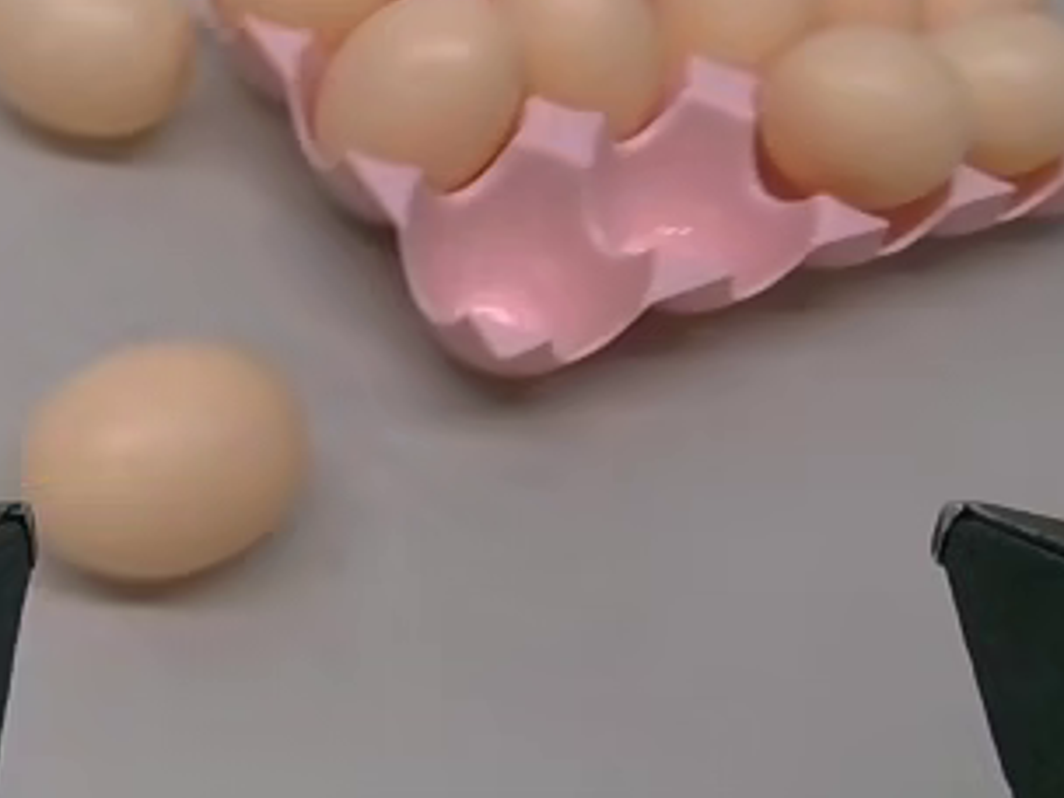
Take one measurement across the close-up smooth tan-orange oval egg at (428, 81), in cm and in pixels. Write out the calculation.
True size ≈ 3.8 cm
Endpoints: (336, 53), (520, 109)
Apparent size = sqrt((520 - 336)^2 + (109 - 53)^2) = 192 px
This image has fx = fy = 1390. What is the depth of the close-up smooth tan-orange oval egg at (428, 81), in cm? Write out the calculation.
Distance = focal length * true size / apparent size = 1390 * 3.8 / 192 = 27.5 cm
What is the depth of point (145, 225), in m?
0.283
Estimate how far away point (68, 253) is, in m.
0.273
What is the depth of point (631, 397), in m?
0.286
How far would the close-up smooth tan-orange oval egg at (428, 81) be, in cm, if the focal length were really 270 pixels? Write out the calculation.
Distance = focal length * true size / apparent size = 270 * 3.8 / 192 = 5.3 cm
